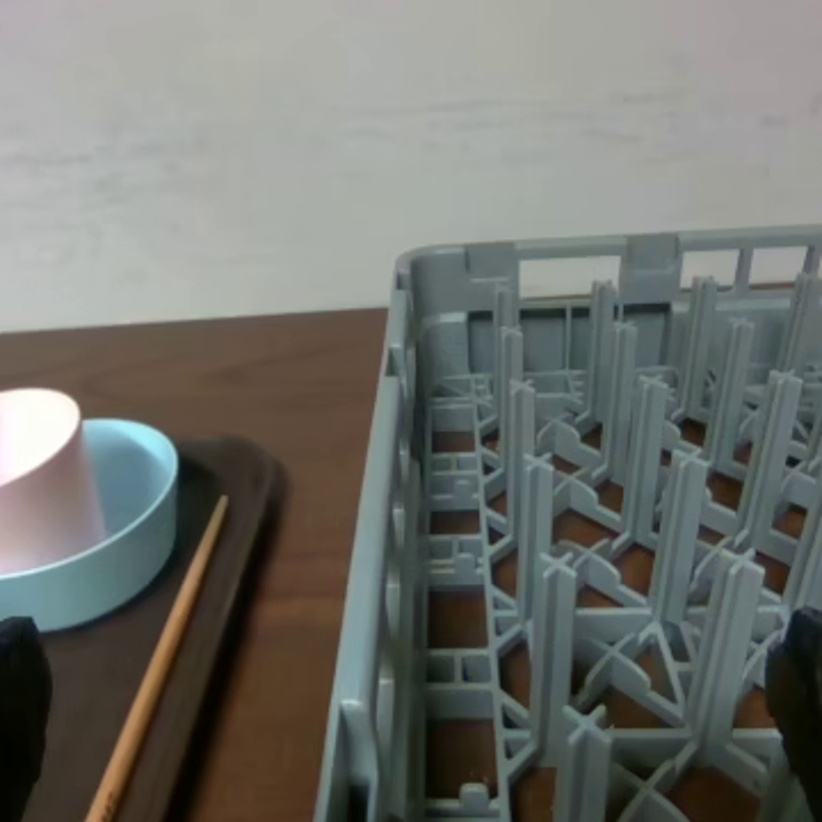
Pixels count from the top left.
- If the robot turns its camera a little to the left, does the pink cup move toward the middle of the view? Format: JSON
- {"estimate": "yes"}
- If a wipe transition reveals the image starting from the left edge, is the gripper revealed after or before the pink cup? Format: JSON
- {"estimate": "after"}
